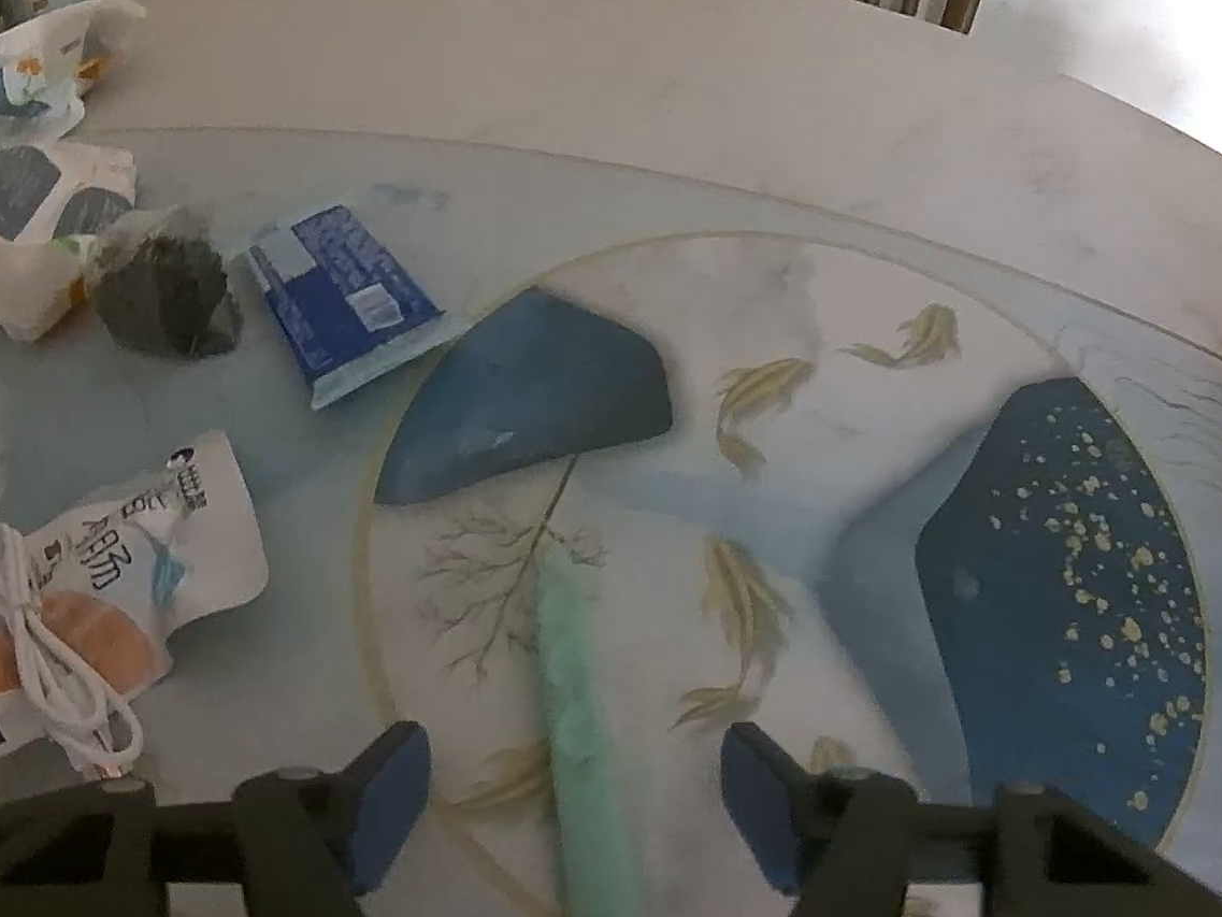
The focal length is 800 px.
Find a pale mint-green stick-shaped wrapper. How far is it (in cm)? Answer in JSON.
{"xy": [601, 868], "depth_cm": 15.4}
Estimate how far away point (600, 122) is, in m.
0.309
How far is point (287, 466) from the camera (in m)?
0.209
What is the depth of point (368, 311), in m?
0.221
